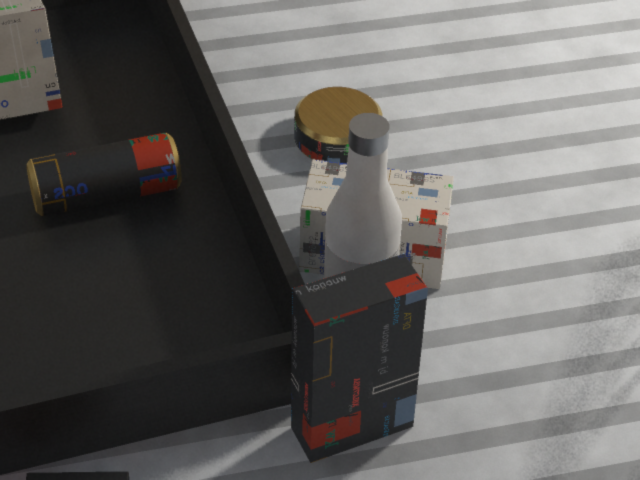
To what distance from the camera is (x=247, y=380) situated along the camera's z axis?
1142mm

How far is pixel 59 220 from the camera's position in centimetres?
132.4

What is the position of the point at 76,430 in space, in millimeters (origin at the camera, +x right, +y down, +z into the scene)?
(-188, 147, 1117)

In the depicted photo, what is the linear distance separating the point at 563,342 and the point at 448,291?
111 millimetres

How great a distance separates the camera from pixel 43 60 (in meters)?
1.38

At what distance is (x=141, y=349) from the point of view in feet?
3.99

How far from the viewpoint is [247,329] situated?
4.048ft

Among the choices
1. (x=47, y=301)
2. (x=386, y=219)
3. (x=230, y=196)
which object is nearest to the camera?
(x=386, y=219)

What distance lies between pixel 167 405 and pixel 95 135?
1.226 feet

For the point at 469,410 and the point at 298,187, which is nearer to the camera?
the point at 469,410

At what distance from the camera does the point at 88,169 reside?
130.1 cm

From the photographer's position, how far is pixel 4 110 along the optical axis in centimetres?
138.7

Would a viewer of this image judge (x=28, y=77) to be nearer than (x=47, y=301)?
No

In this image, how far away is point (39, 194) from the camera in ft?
4.24

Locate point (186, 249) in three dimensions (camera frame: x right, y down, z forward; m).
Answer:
(-0.120, 0.009, 1.300)

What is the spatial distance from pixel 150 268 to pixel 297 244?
0.14 m

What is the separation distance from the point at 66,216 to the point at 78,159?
2.28 inches
